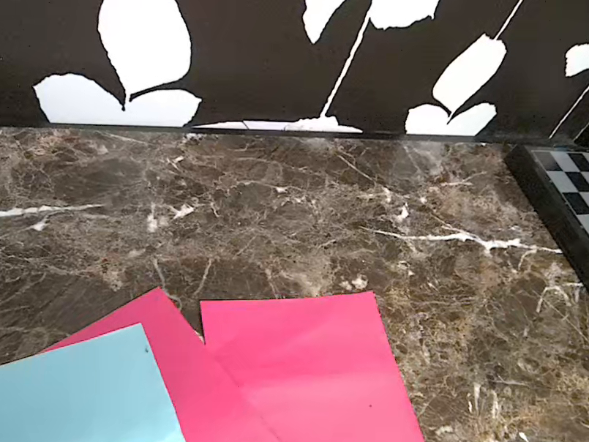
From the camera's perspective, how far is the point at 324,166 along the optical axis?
50.6cm

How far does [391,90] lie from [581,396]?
0.354 meters

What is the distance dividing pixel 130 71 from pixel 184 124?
0.245ft

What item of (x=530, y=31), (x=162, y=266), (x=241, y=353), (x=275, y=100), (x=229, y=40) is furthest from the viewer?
(x=530, y=31)

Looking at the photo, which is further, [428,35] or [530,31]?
[530,31]

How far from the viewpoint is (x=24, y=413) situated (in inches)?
11.13

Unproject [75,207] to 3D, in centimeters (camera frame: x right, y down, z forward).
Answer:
(-16.4, -0.8, 38.4)

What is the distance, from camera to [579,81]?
0.669 metres

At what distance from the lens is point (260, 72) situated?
49.4 cm

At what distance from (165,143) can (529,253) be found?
39.2cm

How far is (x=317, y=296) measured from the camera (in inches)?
15.78

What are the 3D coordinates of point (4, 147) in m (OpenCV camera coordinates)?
(-0.222, -0.051, 0.398)

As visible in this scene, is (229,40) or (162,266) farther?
(229,40)

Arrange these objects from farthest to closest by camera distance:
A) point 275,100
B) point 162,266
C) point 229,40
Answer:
point 275,100
point 229,40
point 162,266

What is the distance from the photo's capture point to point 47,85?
43.5 cm

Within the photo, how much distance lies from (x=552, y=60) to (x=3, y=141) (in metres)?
0.600

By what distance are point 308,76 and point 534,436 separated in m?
0.376

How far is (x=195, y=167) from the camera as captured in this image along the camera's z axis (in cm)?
44.9

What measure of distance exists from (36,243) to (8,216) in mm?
29

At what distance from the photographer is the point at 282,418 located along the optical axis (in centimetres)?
32.6

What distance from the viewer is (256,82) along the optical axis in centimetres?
50.0

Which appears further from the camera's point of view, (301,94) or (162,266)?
(301,94)

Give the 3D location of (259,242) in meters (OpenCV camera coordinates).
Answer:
(-0.029, 0.019, 0.418)
